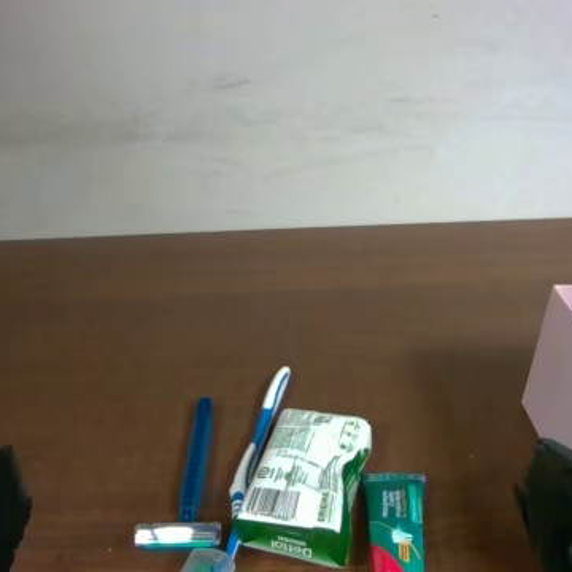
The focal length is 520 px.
Relative to the end effector, the toothpaste tube at column 394, row 490 falls on the right.
The photo places the toothpaste tube at column 394, row 490 at a depth of eleven inches.
In the wrist view, the vertical jog that puts the tool tip in line with the toothpaste tube at column 394, row 490 is six inches down.
The distance separating the toothbrush at column 274, row 394 from the fingertips is ten inches.
